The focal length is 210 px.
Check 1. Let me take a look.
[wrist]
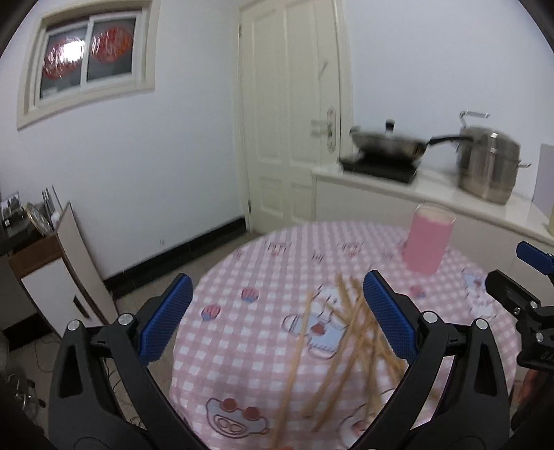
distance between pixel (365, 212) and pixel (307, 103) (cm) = 84.3
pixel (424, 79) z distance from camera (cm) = 68.4
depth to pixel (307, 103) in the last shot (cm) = 116.2
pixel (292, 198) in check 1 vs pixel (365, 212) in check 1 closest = pixel (365, 212) in check 1
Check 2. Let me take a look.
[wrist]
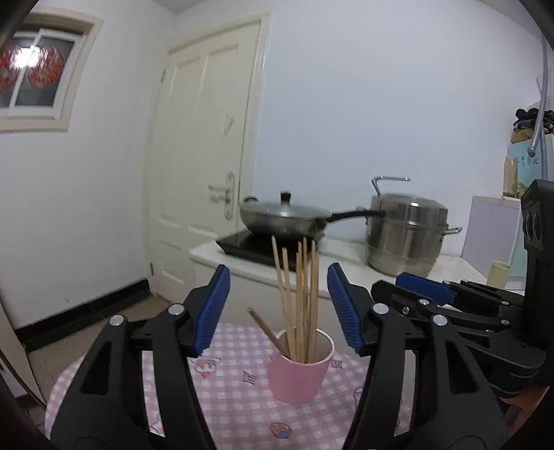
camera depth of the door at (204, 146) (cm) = 113.6
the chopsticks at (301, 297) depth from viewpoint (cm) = 29.2
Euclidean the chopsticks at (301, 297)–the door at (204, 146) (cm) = 108.7
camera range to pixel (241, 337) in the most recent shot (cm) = 37.1
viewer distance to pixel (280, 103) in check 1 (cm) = 129.0
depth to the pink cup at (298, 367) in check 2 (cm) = 20.5
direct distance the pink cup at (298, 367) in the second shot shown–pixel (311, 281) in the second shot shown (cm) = 12.6
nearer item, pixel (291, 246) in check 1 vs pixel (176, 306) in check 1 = pixel (176, 306) in check 1
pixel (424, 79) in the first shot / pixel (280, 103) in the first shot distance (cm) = 91.3
